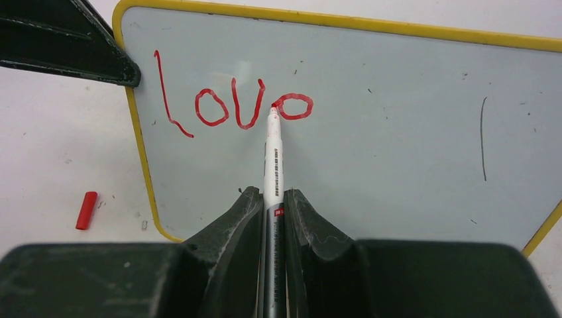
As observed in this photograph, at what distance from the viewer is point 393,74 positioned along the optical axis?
0.159 metres

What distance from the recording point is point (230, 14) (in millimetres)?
162

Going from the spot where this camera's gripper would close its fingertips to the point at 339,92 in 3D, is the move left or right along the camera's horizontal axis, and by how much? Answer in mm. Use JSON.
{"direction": "right", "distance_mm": 39}

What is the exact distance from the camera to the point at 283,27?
0.159 m

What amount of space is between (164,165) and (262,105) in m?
0.103

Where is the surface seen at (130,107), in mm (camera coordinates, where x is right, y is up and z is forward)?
(-108, 37, 209)

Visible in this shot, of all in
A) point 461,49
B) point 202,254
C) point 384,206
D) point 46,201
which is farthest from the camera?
point 46,201

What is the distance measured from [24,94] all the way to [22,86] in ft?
0.064

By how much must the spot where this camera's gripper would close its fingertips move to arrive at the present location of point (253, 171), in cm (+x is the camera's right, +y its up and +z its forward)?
(-1.6, 0.9, 6.7)

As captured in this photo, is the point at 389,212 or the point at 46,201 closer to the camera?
the point at 389,212

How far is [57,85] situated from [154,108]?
1.078ft

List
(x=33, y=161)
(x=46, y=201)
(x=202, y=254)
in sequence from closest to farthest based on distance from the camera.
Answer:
(x=202, y=254), (x=46, y=201), (x=33, y=161)

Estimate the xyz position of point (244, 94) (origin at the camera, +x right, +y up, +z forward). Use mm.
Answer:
(-22, 42, 186)

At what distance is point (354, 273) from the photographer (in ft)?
0.108

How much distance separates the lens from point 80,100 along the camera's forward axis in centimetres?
40.5

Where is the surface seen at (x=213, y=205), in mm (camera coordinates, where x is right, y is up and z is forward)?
(-55, -39, 244)

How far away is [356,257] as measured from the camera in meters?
0.032

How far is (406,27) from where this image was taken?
0.146 meters

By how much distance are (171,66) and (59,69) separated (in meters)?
0.062

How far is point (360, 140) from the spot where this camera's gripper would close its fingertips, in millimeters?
72

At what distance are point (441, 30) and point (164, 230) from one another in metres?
0.267

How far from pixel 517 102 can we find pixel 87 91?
48.6 centimetres

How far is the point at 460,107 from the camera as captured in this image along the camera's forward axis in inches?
6.30

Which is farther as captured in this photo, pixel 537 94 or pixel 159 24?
pixel 159 24

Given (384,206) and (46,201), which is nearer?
(384,206)

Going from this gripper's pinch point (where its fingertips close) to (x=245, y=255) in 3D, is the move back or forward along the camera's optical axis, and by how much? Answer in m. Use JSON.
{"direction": "back", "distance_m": 0.076}

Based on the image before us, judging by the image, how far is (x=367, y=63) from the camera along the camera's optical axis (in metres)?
0.159
